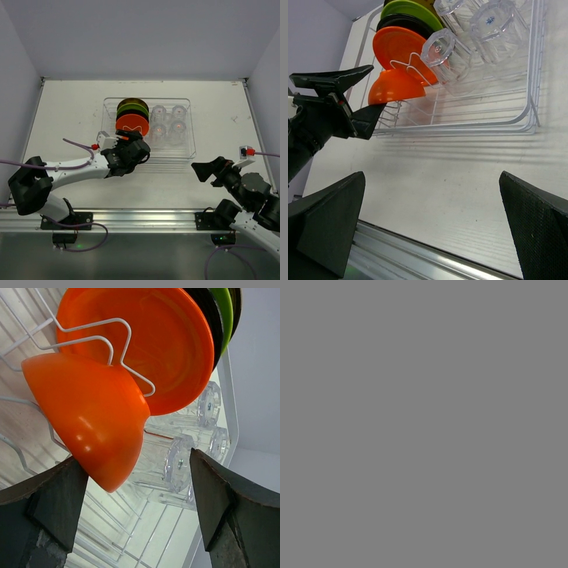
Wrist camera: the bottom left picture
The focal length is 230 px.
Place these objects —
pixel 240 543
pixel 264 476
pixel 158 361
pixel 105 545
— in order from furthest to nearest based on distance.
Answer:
pixel 264 476, pixel 105 545, pixel 158 361, pixel 240 543

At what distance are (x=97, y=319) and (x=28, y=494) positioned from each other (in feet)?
0.501

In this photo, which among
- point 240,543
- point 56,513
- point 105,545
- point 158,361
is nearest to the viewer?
point 240,543

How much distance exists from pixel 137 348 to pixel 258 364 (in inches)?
18.23

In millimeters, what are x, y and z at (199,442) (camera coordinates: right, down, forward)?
(89, 22, 337)

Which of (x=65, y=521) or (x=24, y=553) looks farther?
(x=65, y=521)

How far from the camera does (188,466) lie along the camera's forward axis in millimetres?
255

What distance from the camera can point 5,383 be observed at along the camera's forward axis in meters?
0.195

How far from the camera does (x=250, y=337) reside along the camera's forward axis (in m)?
0.513

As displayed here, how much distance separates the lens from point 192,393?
8.30 inches

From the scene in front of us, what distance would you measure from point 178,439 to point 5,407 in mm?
161

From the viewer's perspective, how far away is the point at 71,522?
0.113 meters

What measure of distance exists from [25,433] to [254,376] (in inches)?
22.19

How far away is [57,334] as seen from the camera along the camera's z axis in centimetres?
18.8

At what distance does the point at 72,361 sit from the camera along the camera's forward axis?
0.401ft

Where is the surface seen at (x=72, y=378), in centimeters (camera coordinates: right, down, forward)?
(-3.3, -2.4, 11.5)

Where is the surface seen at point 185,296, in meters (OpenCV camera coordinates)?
(0.032, -0.093, 0.160)

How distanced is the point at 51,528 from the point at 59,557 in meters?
0.022

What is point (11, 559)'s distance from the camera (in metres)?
0.071

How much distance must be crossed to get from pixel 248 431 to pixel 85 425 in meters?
0.735

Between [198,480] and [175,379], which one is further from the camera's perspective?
[175,379]

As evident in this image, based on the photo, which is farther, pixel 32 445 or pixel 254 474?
pixel 254 474

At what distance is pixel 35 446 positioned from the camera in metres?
0.227
